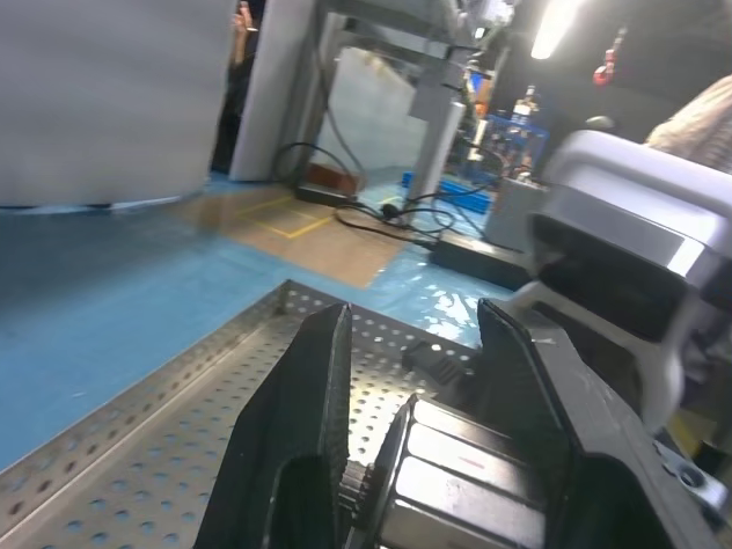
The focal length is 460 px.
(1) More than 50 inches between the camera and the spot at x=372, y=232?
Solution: Nope.
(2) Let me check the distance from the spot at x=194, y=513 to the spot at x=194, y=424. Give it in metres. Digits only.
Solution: 0.069
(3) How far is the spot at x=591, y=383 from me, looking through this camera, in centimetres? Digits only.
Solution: 7.1
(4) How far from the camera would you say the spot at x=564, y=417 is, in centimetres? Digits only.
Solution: 6.4
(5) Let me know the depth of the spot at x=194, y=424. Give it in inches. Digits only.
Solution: 11.8
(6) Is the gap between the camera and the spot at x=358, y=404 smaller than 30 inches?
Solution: Yep.
